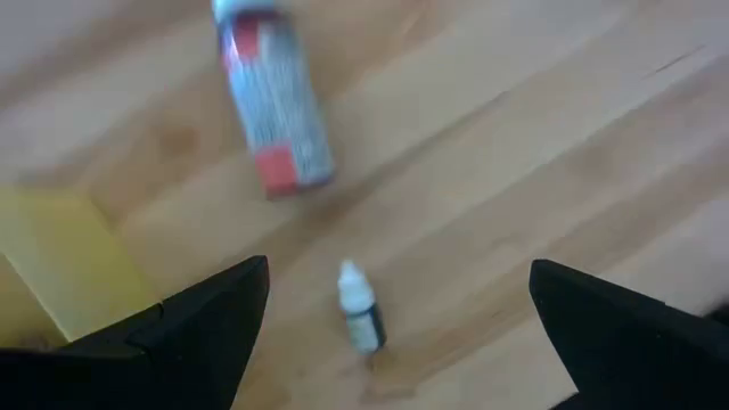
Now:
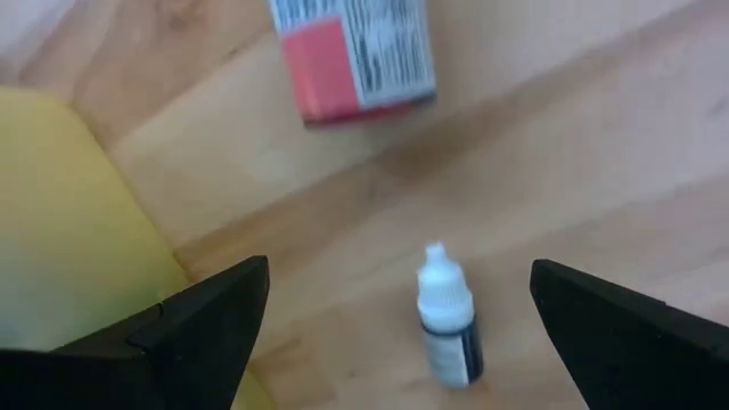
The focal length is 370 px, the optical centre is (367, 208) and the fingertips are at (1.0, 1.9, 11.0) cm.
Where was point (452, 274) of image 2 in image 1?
[359, 276]
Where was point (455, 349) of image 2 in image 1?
[367, 322]
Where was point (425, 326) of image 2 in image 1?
[345, 314]
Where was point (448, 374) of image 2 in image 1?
[364, 342]
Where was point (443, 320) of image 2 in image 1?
[357, 304]
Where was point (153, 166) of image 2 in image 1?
[148, 235]
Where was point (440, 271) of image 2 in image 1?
[351, 274]
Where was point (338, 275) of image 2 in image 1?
[285, 295]
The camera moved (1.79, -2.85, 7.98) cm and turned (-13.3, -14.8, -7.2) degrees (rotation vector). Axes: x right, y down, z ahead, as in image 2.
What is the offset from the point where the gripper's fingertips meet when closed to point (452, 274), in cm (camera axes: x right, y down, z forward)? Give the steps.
In image 1: (359, 276)
Lens distortion: small
Without the rotation = (359, 276) rotated by (13.3, 14.8, 7.2) degrees = (453, 194)
Disparity in y = 194 - 274 = -80 px
Pixels from centre = 194 - 208 = -14 px
Depth = (focal length × move down - pixels from centre × move ahead) / disparity = (370 × (-2.85) - (-14) × 7.98) / (-80) = (-1054.5 - (-111.72)) / (-80) = -942.78 / (-80) = 11.8 cm
Right of the camera = (x - centre x) × depth / focal length = (452 - 367) × 11.8 / 370 = 2.7 cm
Down from the camera = (y - centre y) × depth / focal length = (274 - 208) × 11.8 / 370 = 2.1 cm
From the fingertips = (right, down, depth) - fingertips = (2.7, 2.1, 11.8) - (1.0, 1.9, 11.0) = (1.7, 0.2, 0.8) cm
Would closing now pinch that exact spot? maybe
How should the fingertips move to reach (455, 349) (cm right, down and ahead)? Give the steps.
In image 1: (367, 322)
Lens distortion: small
Without the rotation = (367, 322) rotated by (13.3, 14.8, 7.2) degrees = (454, 240)
Disparity in y = 240 - 349 = -109 px
Pixels from centre = 240 - 208 = 32 px
Depth = (focal length × move down - pixels from centre × move ahead) / disparity = (370 × (-2.85) - 32 × 7.98) / (-109) = (-1054.5 - 255.36) / (-109) = -1309.86 / (-109) = 12.0 cm
Right of the camera = (x - centre x) × depth / focal length = (455 - 367) × 12.0 / 370 = 2.9 cm
Down from the camera = (y - centre y) × depth / focal length = (349 - 208) × 12.0 / 370 = 4.6 cm
From the fingertips = (right, down, depth) - fingertips = (2.9, 4.6, 12.0) - (1.0, 1.9, 11.0) = (1.9, 2.7, 1.0) cm
Would closing now pinch that exact spot? no
